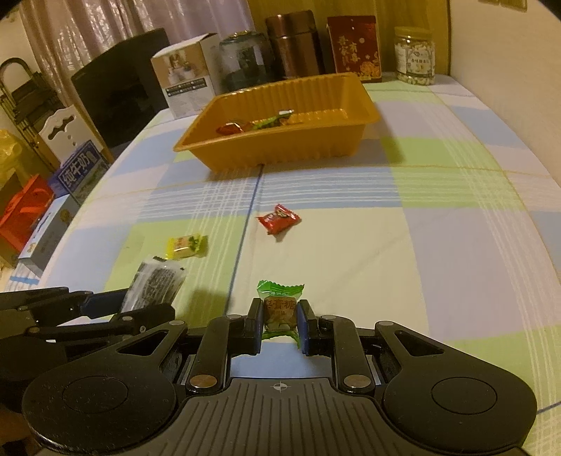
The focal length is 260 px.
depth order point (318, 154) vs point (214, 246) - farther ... point (318, 154)
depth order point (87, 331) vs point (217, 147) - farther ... point (217, 147)
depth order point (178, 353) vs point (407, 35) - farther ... point (407, 35)
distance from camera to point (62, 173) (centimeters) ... 64
